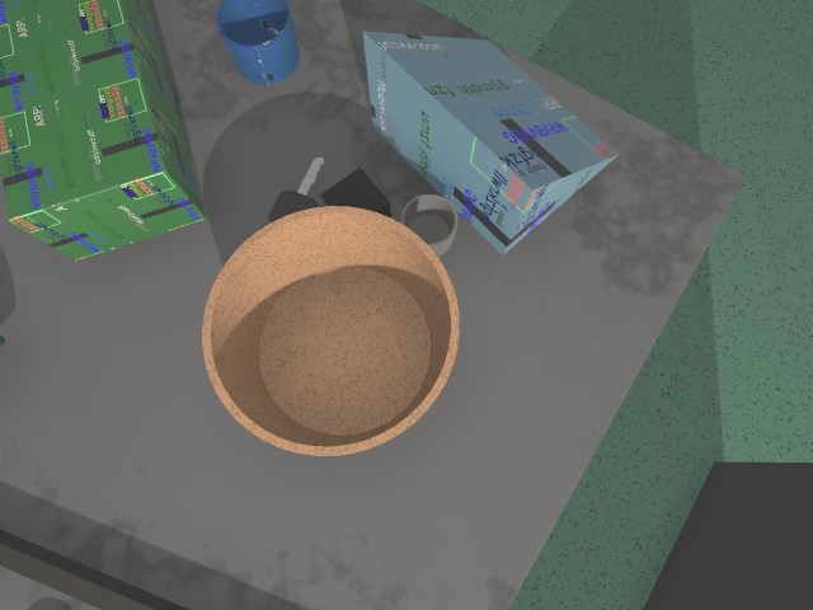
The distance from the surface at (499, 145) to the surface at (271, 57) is 0.181 m.
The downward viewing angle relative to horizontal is 74°.
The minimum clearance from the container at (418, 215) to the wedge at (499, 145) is 0.010 m.
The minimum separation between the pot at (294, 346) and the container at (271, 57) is 0.138 m.
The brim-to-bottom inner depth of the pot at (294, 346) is 0.059 m.
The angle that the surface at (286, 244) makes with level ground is 83°.
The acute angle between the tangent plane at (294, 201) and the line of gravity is 90°.
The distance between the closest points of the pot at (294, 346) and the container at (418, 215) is 0.013 m.
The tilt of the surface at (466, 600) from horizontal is 0°.
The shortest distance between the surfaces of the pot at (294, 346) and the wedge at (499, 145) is 0.051 m.
